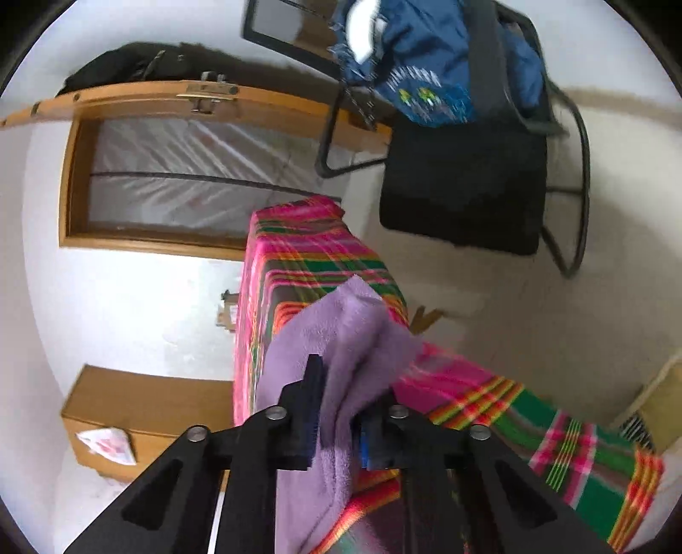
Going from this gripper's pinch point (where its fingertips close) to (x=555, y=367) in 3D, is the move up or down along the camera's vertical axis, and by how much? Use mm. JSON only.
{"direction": "down", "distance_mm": 167}

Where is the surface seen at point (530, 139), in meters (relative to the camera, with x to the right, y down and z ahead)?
(0.298, -0.240, 0.278)

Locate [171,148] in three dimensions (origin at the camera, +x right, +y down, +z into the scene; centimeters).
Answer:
(-111.9, -95.2, 128.3)

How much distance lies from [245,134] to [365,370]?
6.011ft

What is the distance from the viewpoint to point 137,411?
1202 mm

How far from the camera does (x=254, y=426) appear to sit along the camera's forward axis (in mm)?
70

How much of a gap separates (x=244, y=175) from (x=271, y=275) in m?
1.60

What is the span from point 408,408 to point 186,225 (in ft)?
6.12

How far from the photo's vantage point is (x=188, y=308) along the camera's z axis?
1503 mm

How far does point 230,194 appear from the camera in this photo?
157.7 cm

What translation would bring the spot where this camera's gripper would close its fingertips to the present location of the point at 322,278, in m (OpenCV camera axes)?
(-0.019, -0.051, 0.149)

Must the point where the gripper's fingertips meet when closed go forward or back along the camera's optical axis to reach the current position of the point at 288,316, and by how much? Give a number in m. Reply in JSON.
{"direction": "forward", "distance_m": 0.082}

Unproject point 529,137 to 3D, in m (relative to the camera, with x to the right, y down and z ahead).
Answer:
(0.298, -0.243, 0.278)

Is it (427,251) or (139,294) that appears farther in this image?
(139,294)

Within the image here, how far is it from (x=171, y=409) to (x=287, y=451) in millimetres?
1847

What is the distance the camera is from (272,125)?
1199 mm

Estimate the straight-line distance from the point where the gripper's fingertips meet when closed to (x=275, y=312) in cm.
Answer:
11.8

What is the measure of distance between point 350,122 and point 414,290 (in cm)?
70.5

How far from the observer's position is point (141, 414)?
1.20 meters

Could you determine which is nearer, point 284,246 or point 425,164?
point 284,246

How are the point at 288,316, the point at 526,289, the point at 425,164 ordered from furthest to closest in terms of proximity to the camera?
the point at 526,289, the point at 425,164, the point at 288,316

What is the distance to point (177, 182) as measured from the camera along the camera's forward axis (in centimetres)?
139.8

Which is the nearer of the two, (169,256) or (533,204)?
(533,204)

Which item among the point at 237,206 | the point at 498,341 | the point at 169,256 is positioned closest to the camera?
the point at 498,341

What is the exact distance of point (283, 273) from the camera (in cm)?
28.1

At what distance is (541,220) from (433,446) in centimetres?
39.9

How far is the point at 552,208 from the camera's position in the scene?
0.53 metres
